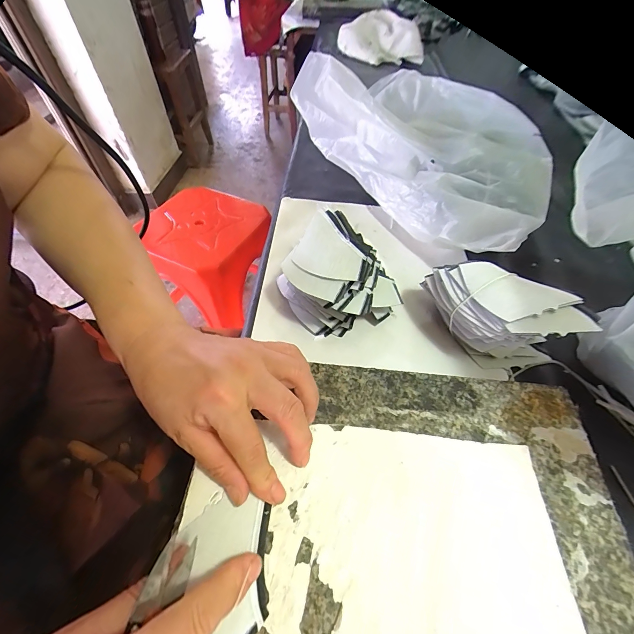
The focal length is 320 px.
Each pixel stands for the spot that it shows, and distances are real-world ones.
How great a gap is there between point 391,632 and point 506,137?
1.822 feet

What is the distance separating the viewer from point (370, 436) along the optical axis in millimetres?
249

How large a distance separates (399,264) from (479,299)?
154 mm

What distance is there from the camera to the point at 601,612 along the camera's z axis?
18.9 centimetres

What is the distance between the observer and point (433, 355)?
335 millimetres

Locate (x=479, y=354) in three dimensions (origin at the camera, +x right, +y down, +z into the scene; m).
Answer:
(0.165, 0.038, 0.324)

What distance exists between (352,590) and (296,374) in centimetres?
13.4

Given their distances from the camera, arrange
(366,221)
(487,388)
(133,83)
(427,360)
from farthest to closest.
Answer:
(133,83) → (366,221) → (427,360) → (487,388)

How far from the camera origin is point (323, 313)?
328 millimetres

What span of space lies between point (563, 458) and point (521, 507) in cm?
5.3

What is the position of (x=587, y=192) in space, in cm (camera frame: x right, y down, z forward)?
(25.2, -11.6, 29.8)

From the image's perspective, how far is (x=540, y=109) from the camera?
0.548 metres

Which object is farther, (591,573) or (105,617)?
(591,573)

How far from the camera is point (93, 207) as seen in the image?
0.883 ft

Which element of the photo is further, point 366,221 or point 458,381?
point 366,221

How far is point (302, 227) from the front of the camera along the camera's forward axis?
0.459 meters

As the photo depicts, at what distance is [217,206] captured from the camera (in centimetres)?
92.0

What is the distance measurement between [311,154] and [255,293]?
0.346 m

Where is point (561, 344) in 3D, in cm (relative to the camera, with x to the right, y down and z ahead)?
(25.2, 2.8, 32.8)

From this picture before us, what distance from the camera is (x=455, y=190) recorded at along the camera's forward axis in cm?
38.0

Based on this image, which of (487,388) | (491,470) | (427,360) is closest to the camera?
(491,470)

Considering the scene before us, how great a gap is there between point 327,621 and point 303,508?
0.192ft

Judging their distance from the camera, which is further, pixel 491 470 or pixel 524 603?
pixel 491 470
